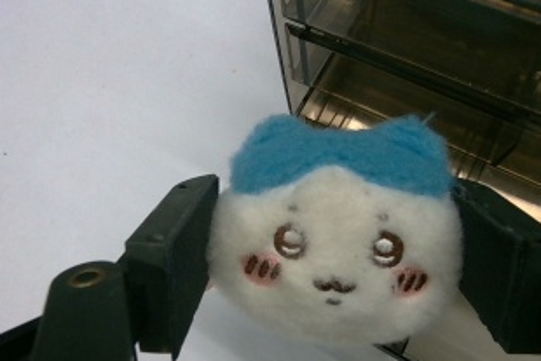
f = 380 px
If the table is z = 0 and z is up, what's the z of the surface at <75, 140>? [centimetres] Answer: 0.0 centimeters
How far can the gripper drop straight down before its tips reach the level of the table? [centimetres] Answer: 5.4 centimeters
